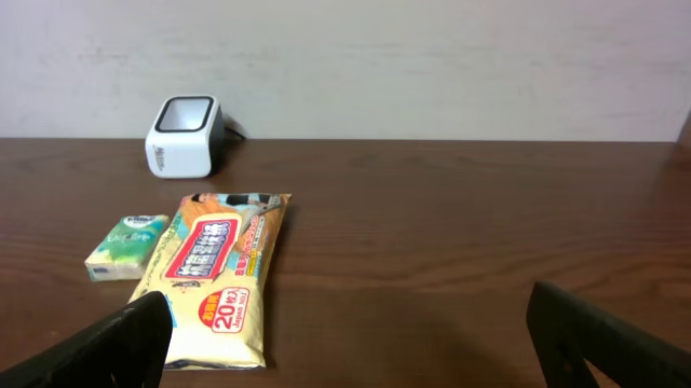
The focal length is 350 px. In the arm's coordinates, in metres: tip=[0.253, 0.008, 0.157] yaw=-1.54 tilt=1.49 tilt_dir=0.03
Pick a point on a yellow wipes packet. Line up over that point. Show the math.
Yellow wipes packet: pixel (207, 268)
Going straight down, the gripper lands: below the picture
Offset right in the picture ≈ -0.112 m
Offset up in the picture ≈ 0.152 m
Picture right, in the arm's axes = (cos(yaw), sin(yaw)) = (cos(-1.54), sin(-1.54)) = (0.031, -1.000)
Picture up, in the arm's axes = (-sin(yaw), cos(yaw)) = (1.000, 0.031)
Move = offset right × picture right + offset up × picture up = -0.112 × (0.031, -1.000) + 0.152 × (1.000, 0.031) = (0.149, 0.117) m
Target = tip + move = (0.253, 0.008) + (0.149, 0.117) = (0.402, 0.125) m
Length of the move = √(0.149² + 0.117²) = 0.189 m
Lined up to begin with (within 0.02 m)? 0.189 ≥ 0.02, so no
